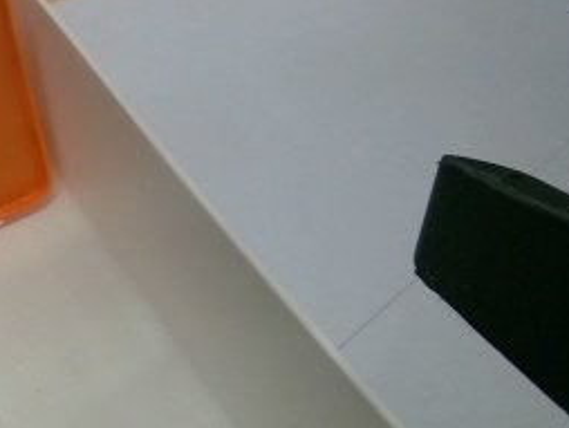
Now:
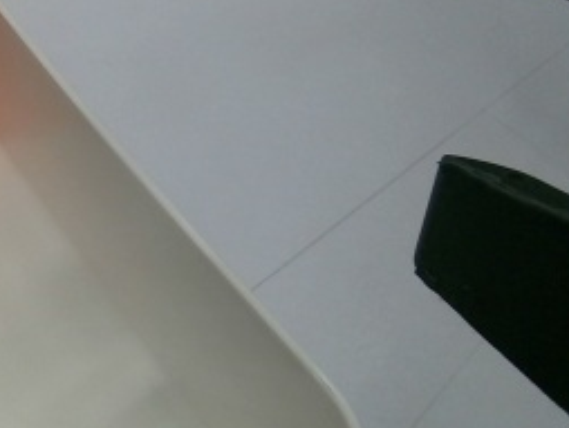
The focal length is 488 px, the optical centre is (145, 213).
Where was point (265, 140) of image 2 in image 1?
[334, 186]
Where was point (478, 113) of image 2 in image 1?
[546, 159]
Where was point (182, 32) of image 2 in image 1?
[243, 65]
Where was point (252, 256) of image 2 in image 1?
[328, 317]
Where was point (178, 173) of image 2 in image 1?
[248, 223]
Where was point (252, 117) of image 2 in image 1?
[319, 161]
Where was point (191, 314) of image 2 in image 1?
[304, 413]
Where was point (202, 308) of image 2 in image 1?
[322, 412]
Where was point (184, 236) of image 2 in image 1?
[316, 343]
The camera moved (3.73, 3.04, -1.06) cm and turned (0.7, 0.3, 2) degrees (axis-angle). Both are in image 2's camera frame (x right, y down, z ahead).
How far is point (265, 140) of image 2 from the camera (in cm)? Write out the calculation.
In image 1: (334, 186)
Lens distortion: small
Corrected for the turn = (334, 186) rotated by (-0.7, -0.3, -2) degrees = (330, 186)
Disparity in x = 330 − 265 = 65 px
Pixels from centre = 330 − 145 = 185 px
Depth = (focal length × move right − pixels from centre × move ahead) / disparity = (488 × 3.73 − 185 × (-1.06)) / 65 = (1820.24 − (-196.1)) / 65 = 2016.34 / 65 = 31.0 cm
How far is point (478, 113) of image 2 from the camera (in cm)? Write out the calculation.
In image 1: (546, 159)
Lens distortion: small
Corrected for the turn = (546, 159) rotated by (-0.7, -0.3, -2) degrees = (539, 151)
Disparity in x = 539 − 478 = 61 px
Pixels from centre = 539 − 145 = 394 px
Depth = (focal length × move right − pixels from centre × move ahead) / disparity = (488 × 3.73 − 394 × (-1.06)) / 61 = (1820.24 − (-417.64)) / 61 = 2237.88 / 61 = 36.7 cm
